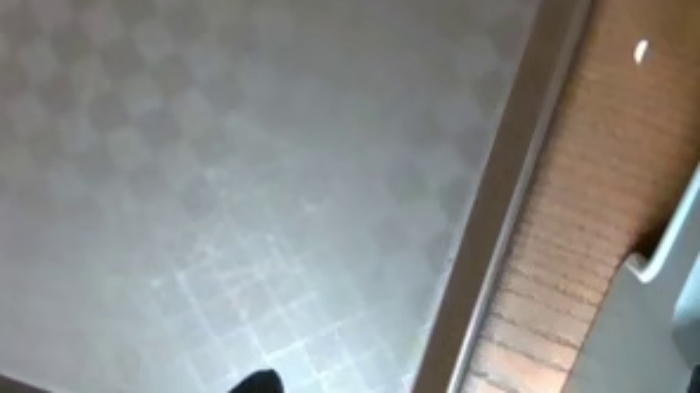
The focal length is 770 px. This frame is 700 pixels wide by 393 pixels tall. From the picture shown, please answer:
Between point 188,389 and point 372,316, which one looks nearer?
point 372,316

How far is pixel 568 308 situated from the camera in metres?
0.237

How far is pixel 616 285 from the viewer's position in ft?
0.738

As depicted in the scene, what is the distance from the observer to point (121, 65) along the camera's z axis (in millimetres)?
255

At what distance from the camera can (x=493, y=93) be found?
0.751 feet

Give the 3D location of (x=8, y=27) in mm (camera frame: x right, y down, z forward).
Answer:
(-107, -55, 261)

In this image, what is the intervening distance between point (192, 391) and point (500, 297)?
10.8 centimetres

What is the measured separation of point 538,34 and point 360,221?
80 mm

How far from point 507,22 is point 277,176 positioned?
8.7cm

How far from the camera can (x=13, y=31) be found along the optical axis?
26.1 centimetres

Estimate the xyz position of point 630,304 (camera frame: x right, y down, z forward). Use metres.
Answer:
(0.078, 0.030, 0.206)

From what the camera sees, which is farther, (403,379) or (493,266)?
(403,379)

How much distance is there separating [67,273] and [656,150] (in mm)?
195

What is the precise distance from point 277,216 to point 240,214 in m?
0.012

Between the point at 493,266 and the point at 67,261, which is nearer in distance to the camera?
the point at 493,266

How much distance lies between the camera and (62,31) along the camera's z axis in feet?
0.844

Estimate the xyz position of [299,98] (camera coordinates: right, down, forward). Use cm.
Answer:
(-1.5, -3.1, 24.3)

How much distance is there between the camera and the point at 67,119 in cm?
26.3

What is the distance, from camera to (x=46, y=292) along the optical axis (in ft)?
0.907

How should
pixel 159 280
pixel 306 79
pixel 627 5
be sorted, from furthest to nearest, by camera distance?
pixel 159 280
pixel 306 79
pixel 627 5

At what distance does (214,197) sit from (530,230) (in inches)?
4.00

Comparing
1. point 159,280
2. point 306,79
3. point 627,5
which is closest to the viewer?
point 627,5

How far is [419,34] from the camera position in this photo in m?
0.231
